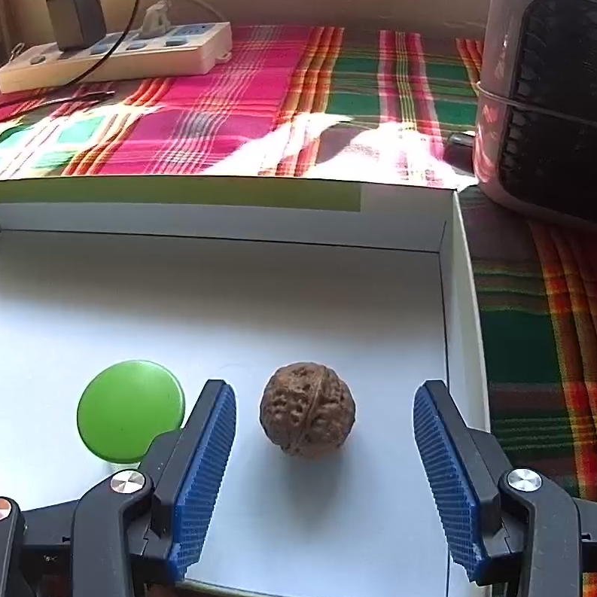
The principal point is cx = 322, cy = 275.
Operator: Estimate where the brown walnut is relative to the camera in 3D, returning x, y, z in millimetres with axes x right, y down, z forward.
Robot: (-3, 38, 127)
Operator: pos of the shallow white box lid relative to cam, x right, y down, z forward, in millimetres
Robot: (-47, -26, 196)
